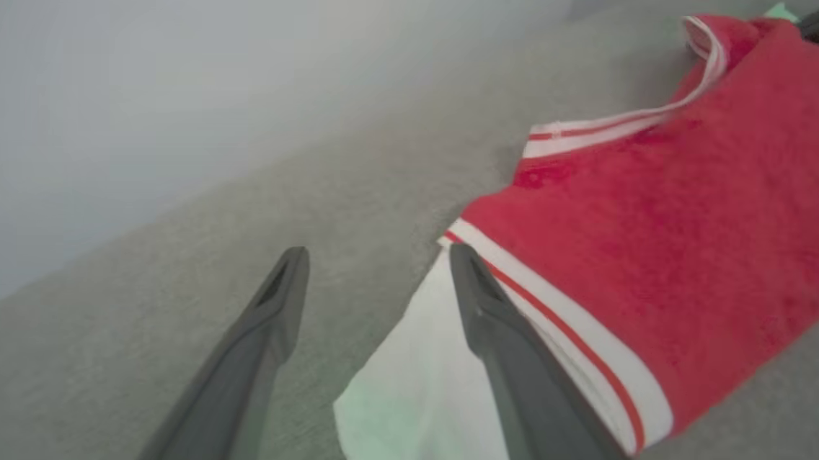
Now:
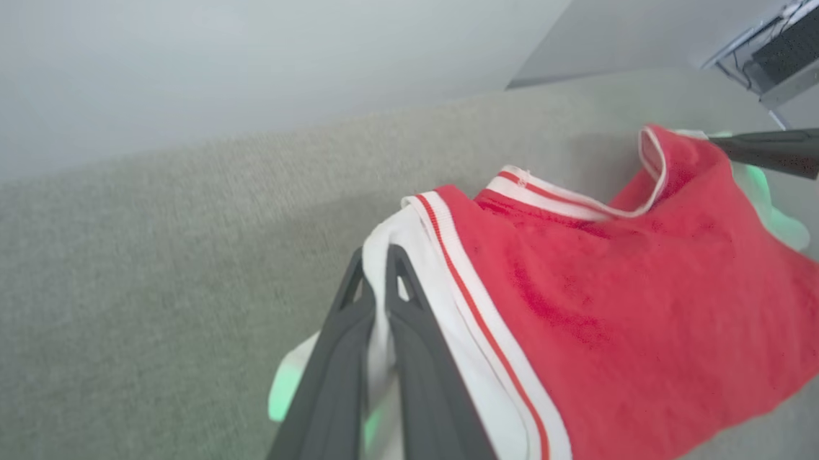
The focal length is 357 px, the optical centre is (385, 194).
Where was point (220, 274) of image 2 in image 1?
[336, 282]
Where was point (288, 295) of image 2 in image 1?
[388, 289]
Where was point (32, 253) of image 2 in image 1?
[212, 288]
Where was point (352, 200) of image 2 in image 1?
[427, 212]
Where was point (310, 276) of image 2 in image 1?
[403, 274]
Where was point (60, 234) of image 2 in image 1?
[227, 273]
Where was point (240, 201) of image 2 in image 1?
[342, 230]
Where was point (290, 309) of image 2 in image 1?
[392, 299]
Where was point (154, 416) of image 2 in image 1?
[303, 387]
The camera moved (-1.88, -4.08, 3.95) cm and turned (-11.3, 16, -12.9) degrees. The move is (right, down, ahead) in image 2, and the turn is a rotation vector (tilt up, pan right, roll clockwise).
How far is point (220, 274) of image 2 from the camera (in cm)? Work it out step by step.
Match in image 1: (336, 282)
Lens distortion: small
With the camera's turn undone = (336, 282) rotated by (11.3, -16, 12.9) degrees = (219, 189)
Parallax in y = 189 − 274 = -85 px
Pixels from centre = 189 − 194 = -5 px
Depth = (focal length × move down − pixels from centre × move ahead) ÷ parallax = (357 × (-4.08) − (-5) × 3.95) ÷ (-85) = (-1456.56 − (-19.75)) ÷ (-85) = -1436.81 ÷ (-85) = 16.9 cm
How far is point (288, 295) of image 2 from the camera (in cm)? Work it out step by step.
Match in image 1: (388, 289)
Lens distortion: small
With the camera's turn undone = (388, 289) rotated by (11.3, -16, 12.9) degrees = (274, 206)
Parallax in y = 206 − 295 = -89 px
Pixels from centre = 206 − 194 = 12 px
Depth = (focal length × move down − pixels from centre × move ahead) ÷ parallax = (357 × (-4.08) − 12 × 3.95) ÷ (-89) = (-1456.56 − 47.4) ÷ (-89) = -1503.96 ÷ (-89) = 16.9 cm
